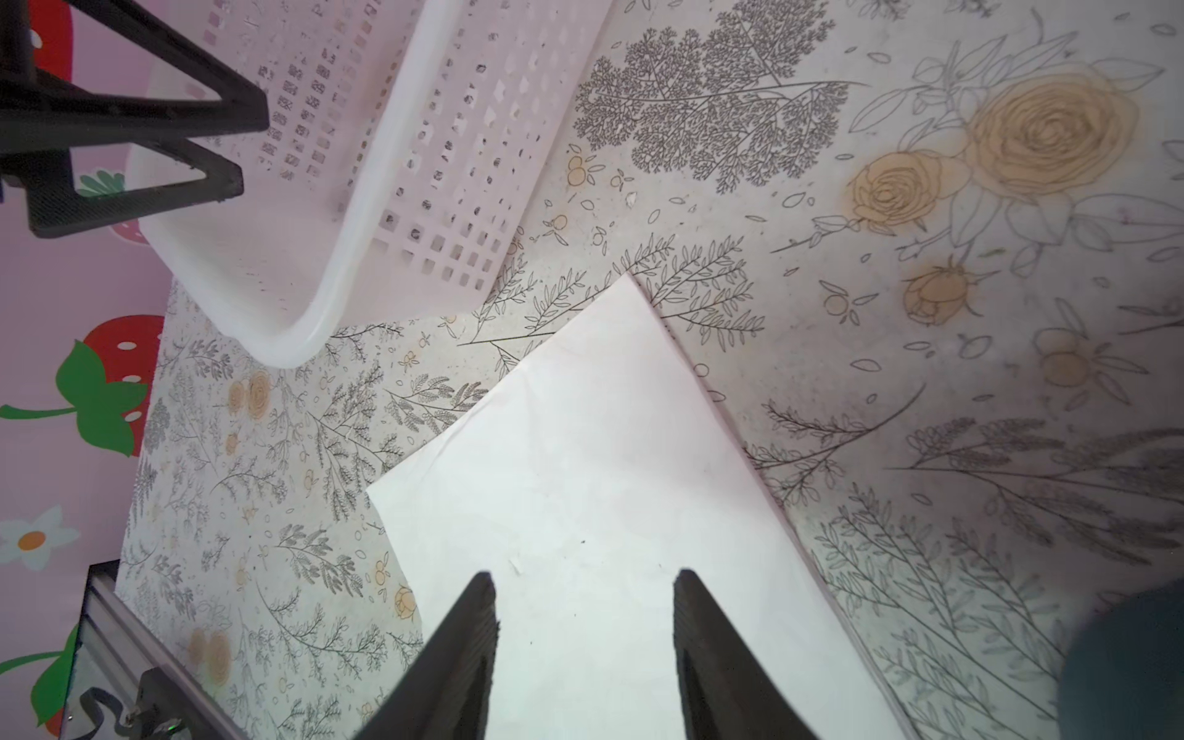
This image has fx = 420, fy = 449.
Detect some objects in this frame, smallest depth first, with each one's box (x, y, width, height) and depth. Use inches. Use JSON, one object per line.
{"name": "white plastic basket", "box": [141, 0, 469, 367], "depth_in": 5.3}
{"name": "white cloth", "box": [369, 278, 544, 462], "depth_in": 7.7}

